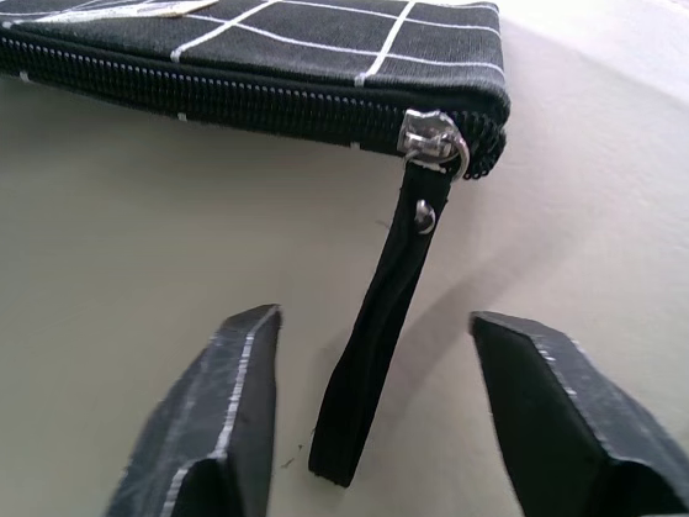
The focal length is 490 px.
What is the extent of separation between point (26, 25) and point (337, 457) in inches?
4.80

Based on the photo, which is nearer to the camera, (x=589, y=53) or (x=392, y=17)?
(x=392, y=17)

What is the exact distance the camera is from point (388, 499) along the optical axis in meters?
0.104

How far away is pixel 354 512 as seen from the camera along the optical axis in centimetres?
10.3

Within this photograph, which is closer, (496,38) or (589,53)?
(496,38)

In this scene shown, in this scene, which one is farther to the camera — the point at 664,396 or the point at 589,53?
the point at 589,53

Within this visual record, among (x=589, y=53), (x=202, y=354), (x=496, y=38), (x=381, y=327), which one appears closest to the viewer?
(x=202, y=354)

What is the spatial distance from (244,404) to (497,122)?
0.215 ft

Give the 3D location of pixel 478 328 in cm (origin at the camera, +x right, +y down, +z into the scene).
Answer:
(2.7, 1.4, 9.7)

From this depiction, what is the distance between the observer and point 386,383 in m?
0.115

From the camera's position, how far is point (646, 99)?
17.7 cm

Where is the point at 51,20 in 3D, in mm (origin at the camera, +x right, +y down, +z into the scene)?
(-71, -58, 117)

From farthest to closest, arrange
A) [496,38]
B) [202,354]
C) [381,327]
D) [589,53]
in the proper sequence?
1. [589,53]
2. [496,38]
3. [381,327]
4. [202,354]

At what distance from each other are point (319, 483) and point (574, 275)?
0.089 m

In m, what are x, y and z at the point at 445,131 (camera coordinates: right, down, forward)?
(0.018, -0.023, 0.087)

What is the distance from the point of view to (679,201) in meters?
0.151

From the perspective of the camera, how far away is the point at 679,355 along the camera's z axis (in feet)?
0.404

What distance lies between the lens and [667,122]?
0.559 ft

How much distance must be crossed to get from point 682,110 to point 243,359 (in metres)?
0.183

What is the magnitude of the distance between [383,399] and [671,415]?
69mm

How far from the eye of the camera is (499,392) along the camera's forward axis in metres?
0.085

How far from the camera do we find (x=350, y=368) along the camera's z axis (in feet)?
0.314

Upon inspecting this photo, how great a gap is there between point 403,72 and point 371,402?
69 millimetres
